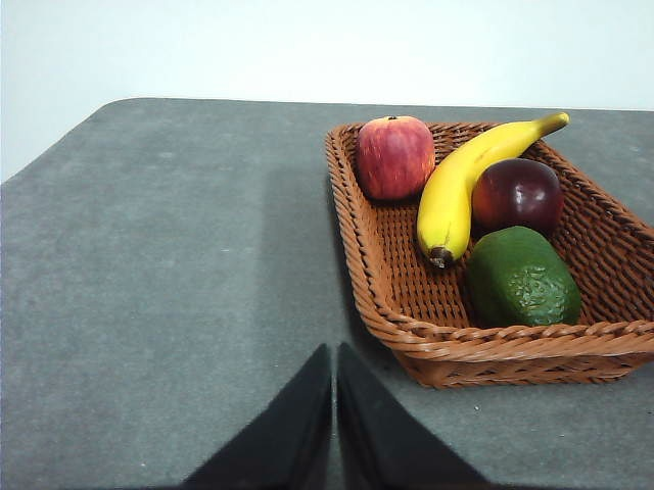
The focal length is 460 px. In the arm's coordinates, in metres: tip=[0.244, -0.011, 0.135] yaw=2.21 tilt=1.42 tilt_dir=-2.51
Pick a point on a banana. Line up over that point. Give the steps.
Banana: at (462, 184)
Going straight down, the gripper lands: below the image
Offset right in the image ~ 0.100 m
Offset up in the image ~ 0.245 m
Image right, in the arm's axes = (cos(yaw), sin(yaw)) = (cos(2.21), sin(2.21)) = (-0.597, 0.803)
Image up, in the arm's axes = (-sin(yaw), cos(yaw)) = (-0.803, -0.597)
Move = offset right * image right + offset up * image up = 0.100 * (-0.597, 0.803) + 0.245 * (-0.803, -0.597) = (-0.256, -0.066) m
New position = tip + move = (0.244, -0.011) + (-0.256, -0.066) = (-0.012, -0.077) m
Length of the move = sqrt((-0.256)**2 + (-0.066)**2) = 0.264 m
Already lined up (within 0.02 m)? 0.264 >= 0.02, so no
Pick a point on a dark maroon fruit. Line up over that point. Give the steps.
Dark maroon fruit: at (517, 194)
Going straight down, the gripper lands: below the image
Offset right in the image ~ 0.128 m
Offset up in the image ~ 0.210 m
Image right, in the arm's axes = (cos(yaw), sin(yaw)) = (cos(2.21), sin(2.21)) = (-0.597, 0.803)
Image up, in the arm's axes = (-sin(yaw), cos(yaw)) = (-0.803, -0.597)
Move = offset right * image right + offset up * image up = 0.128 * (-0.597, 0.803) + 0.210 * (-0.803, -0.597) = (-0.245, -0.023) m
New position = tip + move = (0.244, -0.011) + (-0.245, -0.023) = (-0.001, -0.034) m
Length of the move = sqrt((-0.245)**2 + (-0.023)**2) = 0.246 m
Already lined up (within 0.02 m)? 0.246 >= 0.02, so no
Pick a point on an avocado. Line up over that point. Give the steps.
Avocado: at (523, 278)
Going straight down, the gripper lands: below the image
Offset right in the image ~ 0.102 m
Offset up in the image ~ 0.117 m
Image right, in the arm's axes = (cos(yaw), sin(yaw)) = (cos(2.21), sin(2.21)) = (-0.597, 0.803)
Image up, in the arm's axes = (-sin(yaw), cos(yaw)) = (-0.803, -0.597)
Move = offset right * image right + offset up * image up = 0.102 * (-0.597, 0.803) + 0.117 * (-0.803, -0.597) = (-0.155, 0.012) m
New position = tip + move = (0.244, -0.011) + (-0.155, 0.012) = (0.089, 0.001) m
Length of the move = sqrt((-0.155)**2 + 0.012**2) = 0.155 m
Already lined up (within 0.02 m)? 0.155 >= 0.02, so no
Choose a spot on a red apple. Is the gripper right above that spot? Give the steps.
Red apple: at (394, 155)
Going straight down, the gripper lands: below the image
Offset right in the image ~ 0.048 m
Offset up in the image ~ 0.268 m
Image right, in the arm's axes = (cos(yaw), sin(yaw)) = (cos(2.21), sin(2.21)) = (-0.597, 0.803)
Image up, in the arm's axes = (-sin(yaw), cos(yaw)) = (-0.803, -0.597)
Move = offset right * image right + offset up * image up = 0.048 * (-0.597, 0.803) + 0.268 * (-0.803, -0.597) = (-0.244, -0.121) m
New position = tip + move = (0.244, -0.011) + (-0.244, -0.121) = (0.000, -0.132) m
Length of the move = sqrt((-0.244)**2 + (-0.121)**2) = 0.272 m
Lined up (within 0.02 m)? 0.272 >= 0.02, so no
